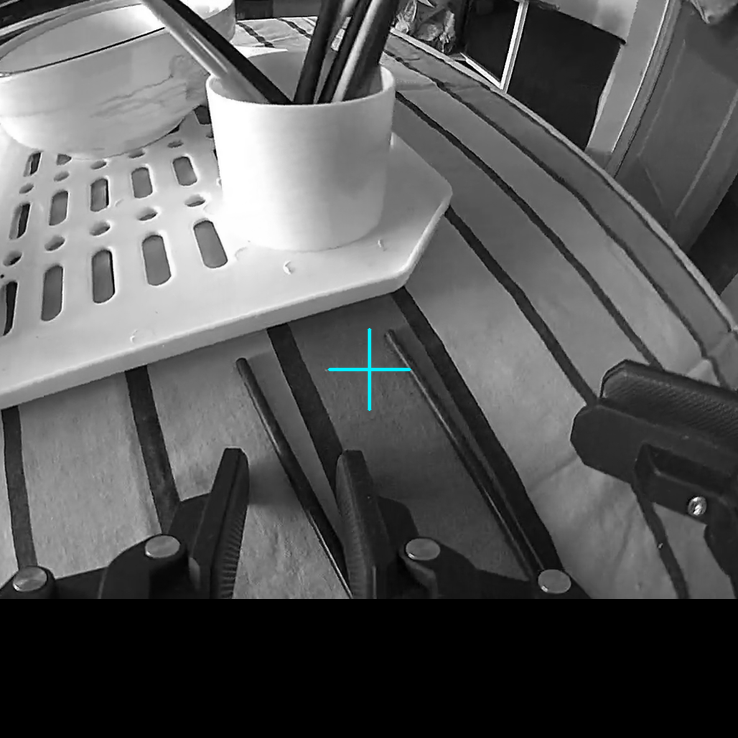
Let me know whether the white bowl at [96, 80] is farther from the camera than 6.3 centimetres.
yep

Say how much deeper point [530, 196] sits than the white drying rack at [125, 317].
11.0 centimetres

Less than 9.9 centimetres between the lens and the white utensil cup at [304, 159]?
nope

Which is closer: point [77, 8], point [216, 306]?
point [216, 306]

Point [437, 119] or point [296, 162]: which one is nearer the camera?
point [296, 162]

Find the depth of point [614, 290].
20.5 centimetres

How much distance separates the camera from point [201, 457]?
11.9 centimetres

